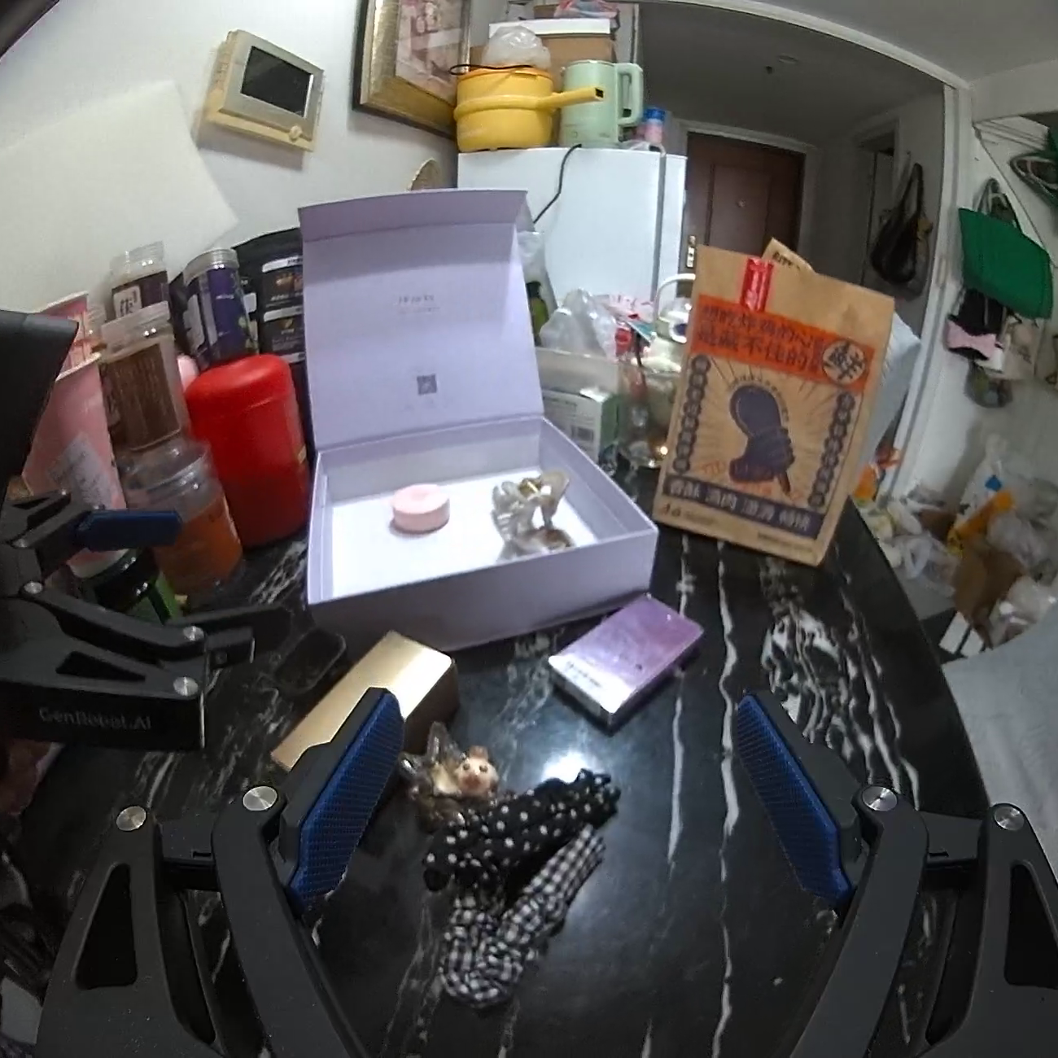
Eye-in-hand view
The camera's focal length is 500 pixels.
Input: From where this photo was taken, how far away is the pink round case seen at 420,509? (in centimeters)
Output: Its depth is about 39.8cm.
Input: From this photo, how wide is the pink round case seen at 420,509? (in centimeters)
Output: 4.9cm, roughly.
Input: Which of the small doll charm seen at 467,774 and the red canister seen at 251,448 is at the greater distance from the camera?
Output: I'd go with the red canister.
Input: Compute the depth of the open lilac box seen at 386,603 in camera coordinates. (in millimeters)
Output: 269mm from the camera.
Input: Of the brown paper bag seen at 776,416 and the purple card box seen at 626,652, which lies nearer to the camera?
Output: The purple card box is closest.
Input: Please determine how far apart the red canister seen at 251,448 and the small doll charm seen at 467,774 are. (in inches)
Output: Approximately 12.2in.
